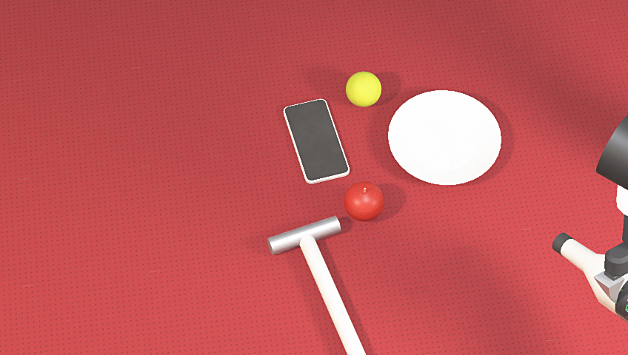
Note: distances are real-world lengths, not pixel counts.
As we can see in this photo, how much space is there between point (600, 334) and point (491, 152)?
1.114 feet

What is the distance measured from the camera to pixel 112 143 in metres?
2.56

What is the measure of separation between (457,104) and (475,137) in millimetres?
64

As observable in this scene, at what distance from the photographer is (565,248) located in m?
2.32

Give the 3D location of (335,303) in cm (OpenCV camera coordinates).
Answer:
(3.1, 18.6, 238.7)

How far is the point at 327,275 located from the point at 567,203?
0.40 metres

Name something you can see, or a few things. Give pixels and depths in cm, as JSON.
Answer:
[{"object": "phone", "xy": [316, 141], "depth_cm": 255.7}, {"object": "plate", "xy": [444, 137], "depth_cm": 256.6}]

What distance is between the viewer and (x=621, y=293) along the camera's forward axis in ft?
7.28

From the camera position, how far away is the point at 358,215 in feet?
8.06

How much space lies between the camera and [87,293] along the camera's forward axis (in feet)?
7.95

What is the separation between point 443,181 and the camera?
2.50 m

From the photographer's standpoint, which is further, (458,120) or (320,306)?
(458,120)

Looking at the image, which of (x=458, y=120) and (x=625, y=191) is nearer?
(x=625, y=191)

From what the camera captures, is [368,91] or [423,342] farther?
[368,91]

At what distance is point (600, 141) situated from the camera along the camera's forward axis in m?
2.57

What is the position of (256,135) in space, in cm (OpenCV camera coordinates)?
(-9.1, -6.6, 257.2)

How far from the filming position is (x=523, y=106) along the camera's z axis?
8.542 feet

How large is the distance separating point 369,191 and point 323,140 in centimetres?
14.9
